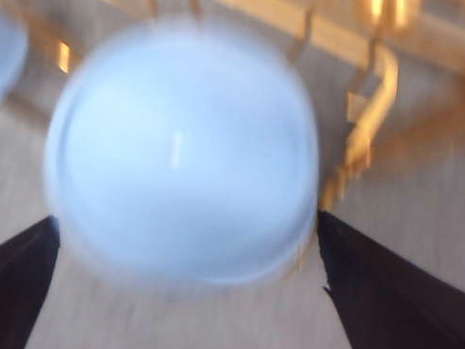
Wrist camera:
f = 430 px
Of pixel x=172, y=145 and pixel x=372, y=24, pixel x=172, y=145 is higher.
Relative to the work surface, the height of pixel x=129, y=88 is 131 millimeters.
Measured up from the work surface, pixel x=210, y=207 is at 131 millimeters.
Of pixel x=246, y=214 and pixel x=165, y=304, pixel x=165, y=304 is lower.
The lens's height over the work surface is 230 millimeters.
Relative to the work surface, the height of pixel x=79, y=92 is 130 millimeters.
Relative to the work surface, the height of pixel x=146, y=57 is 128 millimeters.
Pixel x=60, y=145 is 130 millimeters above the work surface.
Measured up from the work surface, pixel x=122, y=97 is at 131 millimeters.
